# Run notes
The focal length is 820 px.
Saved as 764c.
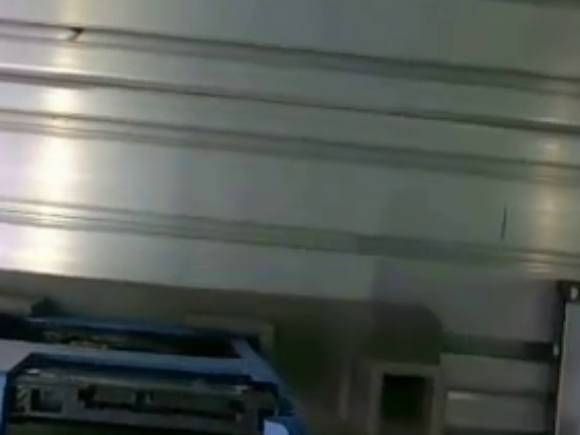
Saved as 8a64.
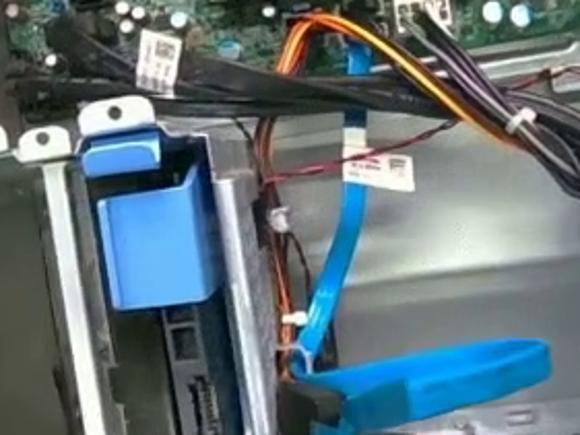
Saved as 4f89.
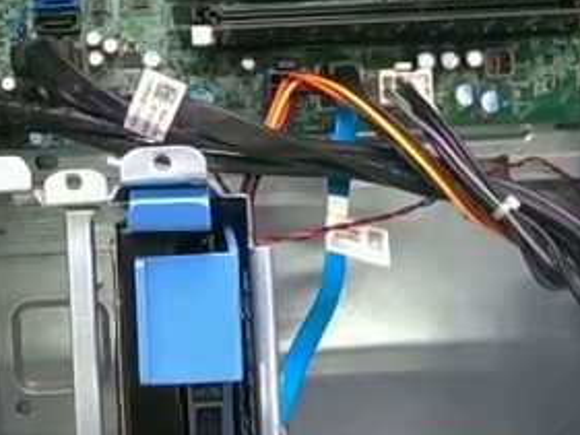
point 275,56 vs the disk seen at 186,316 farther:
point 275,56
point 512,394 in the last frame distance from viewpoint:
34.0 centimetres
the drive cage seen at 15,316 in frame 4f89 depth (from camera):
30.9 centimetres
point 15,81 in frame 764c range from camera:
35.0 centimetres
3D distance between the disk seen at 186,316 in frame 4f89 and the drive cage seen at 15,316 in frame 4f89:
16.9 centimetres
